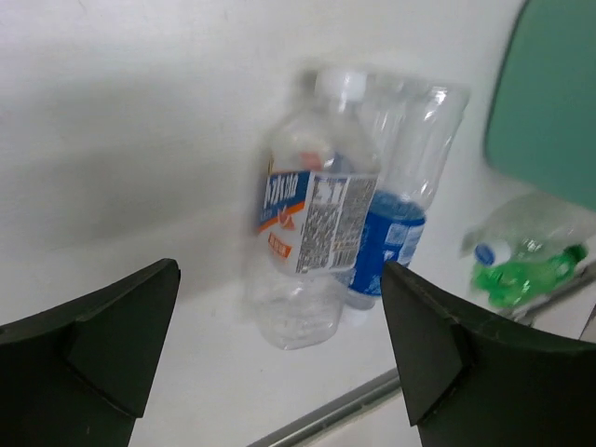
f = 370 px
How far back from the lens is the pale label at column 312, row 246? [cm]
23.5 cm.
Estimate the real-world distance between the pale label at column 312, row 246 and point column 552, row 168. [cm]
22.3 cm.
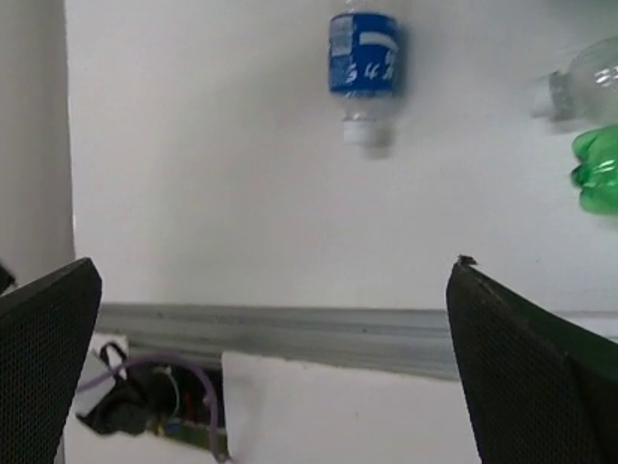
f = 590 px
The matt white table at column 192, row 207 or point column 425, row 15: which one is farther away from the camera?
The matt white table at column 192, row 207.
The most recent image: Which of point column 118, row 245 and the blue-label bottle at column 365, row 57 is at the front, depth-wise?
The blue-label bottle at column 365, row 57.
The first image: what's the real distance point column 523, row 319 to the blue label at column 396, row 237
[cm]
49.3 cm.
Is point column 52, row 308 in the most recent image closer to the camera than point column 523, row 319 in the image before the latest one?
Yes.
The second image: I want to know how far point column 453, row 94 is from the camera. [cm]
51.4 cm.
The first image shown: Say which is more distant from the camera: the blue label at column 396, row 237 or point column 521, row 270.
Point column 521, row 270.
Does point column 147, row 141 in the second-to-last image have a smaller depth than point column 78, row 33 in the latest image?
Yes.
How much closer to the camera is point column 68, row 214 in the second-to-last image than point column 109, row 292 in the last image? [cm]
66.3 cm.
